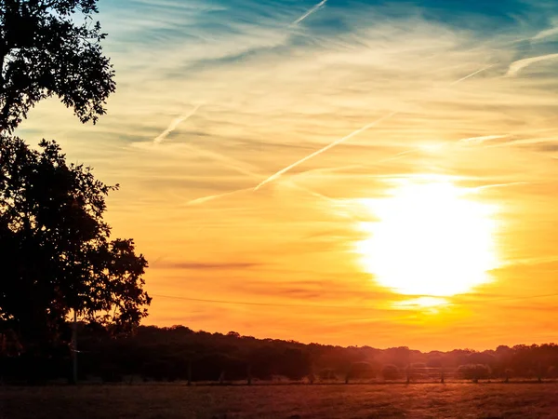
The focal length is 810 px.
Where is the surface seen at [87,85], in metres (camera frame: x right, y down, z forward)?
(-5.64, -3.67, 24.02)

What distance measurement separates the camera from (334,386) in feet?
240

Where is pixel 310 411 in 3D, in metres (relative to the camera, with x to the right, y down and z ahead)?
(1.79, 11.57, 46.72)

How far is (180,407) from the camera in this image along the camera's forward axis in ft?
161

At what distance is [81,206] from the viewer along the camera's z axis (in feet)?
79.7

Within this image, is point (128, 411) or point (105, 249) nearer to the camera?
point (105, 249)

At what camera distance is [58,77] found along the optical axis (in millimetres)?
23781

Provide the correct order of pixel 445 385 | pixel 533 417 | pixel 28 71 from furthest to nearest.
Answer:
pixel 445 385
pixel 533 417
pixel 28 71

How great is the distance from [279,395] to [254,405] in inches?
401

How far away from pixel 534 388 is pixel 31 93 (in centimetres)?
4918

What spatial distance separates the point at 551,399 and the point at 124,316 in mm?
31721

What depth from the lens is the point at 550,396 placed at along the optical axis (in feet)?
167

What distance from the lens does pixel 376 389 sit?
66625mm

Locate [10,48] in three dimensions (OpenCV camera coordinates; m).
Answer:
(-7.61, -4.55, 23.06)

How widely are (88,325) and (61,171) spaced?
16.1 ft

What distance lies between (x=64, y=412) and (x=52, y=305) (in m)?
25.0

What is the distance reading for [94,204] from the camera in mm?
24688

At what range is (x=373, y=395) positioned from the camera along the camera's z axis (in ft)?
190

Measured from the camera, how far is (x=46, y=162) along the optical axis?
77.0 feet

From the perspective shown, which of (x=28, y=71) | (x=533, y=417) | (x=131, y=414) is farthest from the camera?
(x=131, y=414)

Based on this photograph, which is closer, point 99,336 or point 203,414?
point 99,336

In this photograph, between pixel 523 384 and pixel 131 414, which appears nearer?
pixel 131 414

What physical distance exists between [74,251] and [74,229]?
2.19 ft
